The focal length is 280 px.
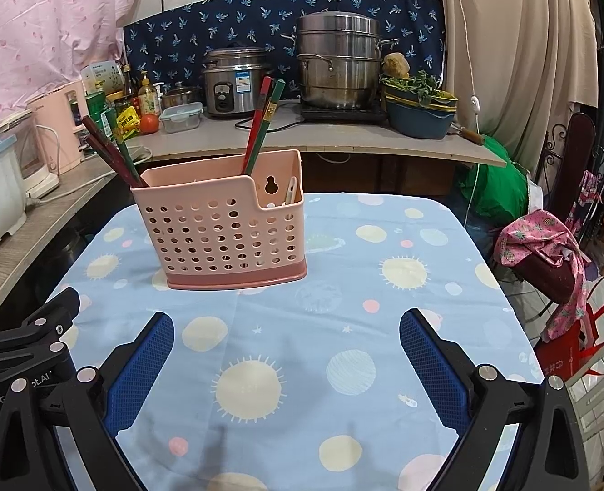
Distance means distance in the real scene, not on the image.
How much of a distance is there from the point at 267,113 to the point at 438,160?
74.2 centimetres

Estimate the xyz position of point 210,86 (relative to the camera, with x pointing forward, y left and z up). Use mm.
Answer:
(833, 316, 555)

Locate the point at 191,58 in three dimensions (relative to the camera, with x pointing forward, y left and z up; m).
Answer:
(0.987, 0.487, 0.839)

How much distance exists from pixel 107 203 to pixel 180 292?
0.54 m

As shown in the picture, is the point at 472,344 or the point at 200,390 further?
the point at 472,344

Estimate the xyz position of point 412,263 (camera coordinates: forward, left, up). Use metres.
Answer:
(0.370, -0.154, -0.025)

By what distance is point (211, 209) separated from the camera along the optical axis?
0.28 m

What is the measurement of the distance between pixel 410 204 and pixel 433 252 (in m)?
0.14

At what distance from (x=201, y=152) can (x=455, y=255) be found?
2.036ft

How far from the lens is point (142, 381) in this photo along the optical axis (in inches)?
3.16

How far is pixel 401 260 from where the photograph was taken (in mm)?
374

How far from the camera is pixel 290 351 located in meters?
0.27

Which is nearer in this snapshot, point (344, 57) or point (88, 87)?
point (344, 57)

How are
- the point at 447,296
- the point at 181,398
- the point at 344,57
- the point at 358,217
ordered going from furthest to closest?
the point at 344,57
the point at 358,217
the point at 447,296
the point at 181,398

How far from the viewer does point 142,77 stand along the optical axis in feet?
2.87

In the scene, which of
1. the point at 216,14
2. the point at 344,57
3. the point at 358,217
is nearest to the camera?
the point at 358,217

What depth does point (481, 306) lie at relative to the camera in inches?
11.81

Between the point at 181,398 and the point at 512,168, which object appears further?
the point at 512,168

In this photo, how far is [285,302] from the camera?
324 mm

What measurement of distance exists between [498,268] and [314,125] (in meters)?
1.20

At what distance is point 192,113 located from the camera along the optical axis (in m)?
0.80

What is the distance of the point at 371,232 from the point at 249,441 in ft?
1.10

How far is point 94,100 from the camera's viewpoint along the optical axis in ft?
2.02
